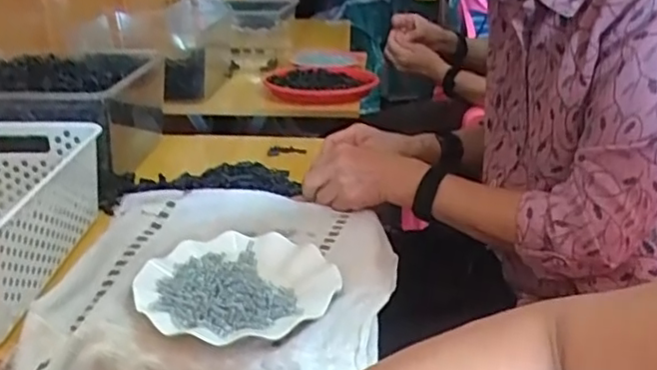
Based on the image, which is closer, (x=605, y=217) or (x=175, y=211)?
(x=605, y=217)

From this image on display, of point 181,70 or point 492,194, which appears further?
point 181,70

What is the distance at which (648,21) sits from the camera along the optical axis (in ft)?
1.910

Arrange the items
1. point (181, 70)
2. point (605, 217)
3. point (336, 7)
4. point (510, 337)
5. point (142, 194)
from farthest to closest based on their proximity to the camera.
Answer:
point (336, 7) → point (181, 70) → point (142, 194) → point (605, 217) → point (510, 337)

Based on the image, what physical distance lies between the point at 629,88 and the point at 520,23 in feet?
0.622

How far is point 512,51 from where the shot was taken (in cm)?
84.0

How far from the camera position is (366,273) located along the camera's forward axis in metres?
0.643

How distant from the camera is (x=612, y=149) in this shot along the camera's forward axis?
2.035ft

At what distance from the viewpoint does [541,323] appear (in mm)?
340

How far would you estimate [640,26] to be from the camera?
58.5 cm

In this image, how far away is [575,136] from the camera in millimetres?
677

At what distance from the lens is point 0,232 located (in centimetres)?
53.1

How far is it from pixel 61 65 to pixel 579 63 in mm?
743

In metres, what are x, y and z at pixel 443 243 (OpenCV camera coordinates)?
(0.151, 0.077, 0.842)

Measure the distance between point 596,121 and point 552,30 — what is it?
135 millimetres

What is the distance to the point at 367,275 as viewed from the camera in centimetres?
63.7

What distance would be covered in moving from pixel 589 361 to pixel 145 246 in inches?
19.68

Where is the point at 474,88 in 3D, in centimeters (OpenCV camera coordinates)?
(28.1, -18.5, 123.4)

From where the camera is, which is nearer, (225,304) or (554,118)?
(225,304)

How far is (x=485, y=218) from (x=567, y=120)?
5.24 inches

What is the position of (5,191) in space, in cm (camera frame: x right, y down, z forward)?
(-39.3, 0.8, 78.0)

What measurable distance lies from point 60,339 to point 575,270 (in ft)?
1.651

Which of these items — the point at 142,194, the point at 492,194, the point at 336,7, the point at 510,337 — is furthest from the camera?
the point at 336,7
